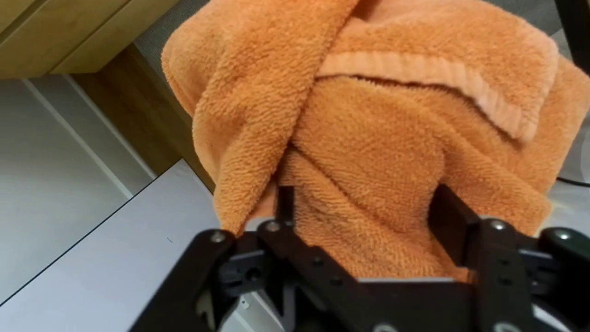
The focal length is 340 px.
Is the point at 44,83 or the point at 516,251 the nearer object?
the point at 516,251

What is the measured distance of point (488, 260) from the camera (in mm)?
94

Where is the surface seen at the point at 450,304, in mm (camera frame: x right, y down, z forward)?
(39, 35, 86)

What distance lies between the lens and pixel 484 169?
158 millimetres

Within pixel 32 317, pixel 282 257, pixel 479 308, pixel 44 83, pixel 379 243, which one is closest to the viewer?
pixel 479 308

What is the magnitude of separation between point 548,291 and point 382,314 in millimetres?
78

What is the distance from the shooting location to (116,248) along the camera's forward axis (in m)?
0.713

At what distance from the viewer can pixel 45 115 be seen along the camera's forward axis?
2.666 feet

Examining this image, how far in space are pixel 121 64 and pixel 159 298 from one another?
1135mm

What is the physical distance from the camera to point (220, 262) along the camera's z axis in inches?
4.09

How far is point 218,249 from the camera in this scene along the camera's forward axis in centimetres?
10.7

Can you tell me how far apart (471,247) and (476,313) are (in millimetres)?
54

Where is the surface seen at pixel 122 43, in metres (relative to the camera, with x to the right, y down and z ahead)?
(-0.473, -0.336, 0.917)

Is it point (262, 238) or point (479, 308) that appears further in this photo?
point (262, 238)

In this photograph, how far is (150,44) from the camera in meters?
1.027

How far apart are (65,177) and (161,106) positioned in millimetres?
402

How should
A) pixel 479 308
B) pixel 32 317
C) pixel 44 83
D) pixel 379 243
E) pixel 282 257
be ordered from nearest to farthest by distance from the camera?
1. pixel 479 308
2. pixel 282 257
3. pixel 379 243
4. pixel 32 317
5. pixel 44 83

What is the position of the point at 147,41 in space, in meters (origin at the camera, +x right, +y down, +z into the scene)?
(-0.451, -0.382, 1.024)

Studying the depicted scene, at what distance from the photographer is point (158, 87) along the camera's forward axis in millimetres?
1065

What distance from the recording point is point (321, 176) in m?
0.160

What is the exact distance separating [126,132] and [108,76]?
0.177m

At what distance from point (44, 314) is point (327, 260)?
64.2 cm

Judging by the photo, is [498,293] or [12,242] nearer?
[498,293]
